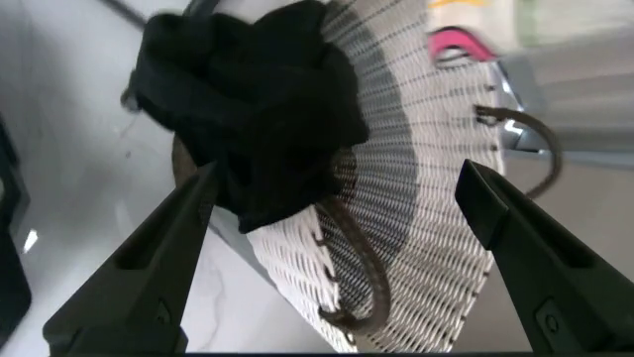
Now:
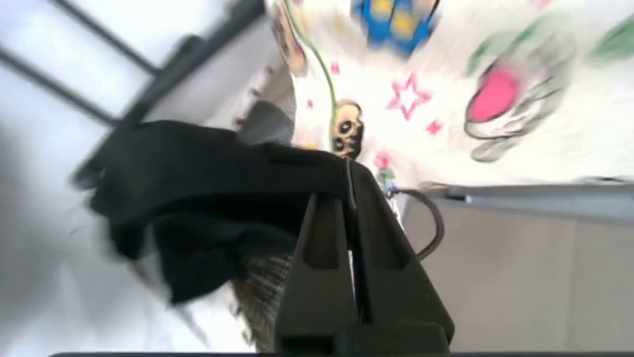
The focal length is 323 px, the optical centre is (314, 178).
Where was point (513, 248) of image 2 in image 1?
[601, 207]
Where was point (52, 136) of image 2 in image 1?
[98, 49]
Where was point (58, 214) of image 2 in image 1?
[109, 137]
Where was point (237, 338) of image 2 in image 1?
[314, 275]
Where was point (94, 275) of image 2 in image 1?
[146, 203]
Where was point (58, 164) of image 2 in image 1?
[106, 81]
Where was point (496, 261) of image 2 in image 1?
[578, 220]
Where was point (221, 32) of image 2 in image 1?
out of view
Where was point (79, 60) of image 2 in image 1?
out of view
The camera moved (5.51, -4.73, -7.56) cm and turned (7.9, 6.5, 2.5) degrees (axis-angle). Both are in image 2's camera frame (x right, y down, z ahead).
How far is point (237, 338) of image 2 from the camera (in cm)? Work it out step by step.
Same point in image 1: (314, 275)
Lens distortion: small
With the camera's turn undone = (314, 275) rotated by (-7.9, -6.5, -2.5) degrees = (282, 327)
Shift in x = 282 - 237 = 45 px
Pixels from centre = 282 - 314 = -32 px
Depth = (focal length × move right - pixels from centre × move ahead) / shift = (323 × 5.51 - (-32) × (-7.56)) / 45 = (1779.73 - 241.92) / 45 = 1537.81 / 45 = 34.2 cm
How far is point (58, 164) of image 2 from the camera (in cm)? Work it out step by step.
Same point in image 1: (106, 81)
Lens distortion: small
With the camera's turn undone = (106, 81) rotated by (-7.9, -6.5, -2.5) degrees = (54, 132)
Shift in y = 132 - 164 = -32 px
Pixels from centre = 132 - 178 = -46 px
Depth = (focal length × move down - pixels from centre × move ahead) / shift = (323 × (-4.73) - (-46) × (-7.56)) / (-32) = (-1527.79 - 347.76) / (-32) = -1875.55 / (-32) = 58.6 cm
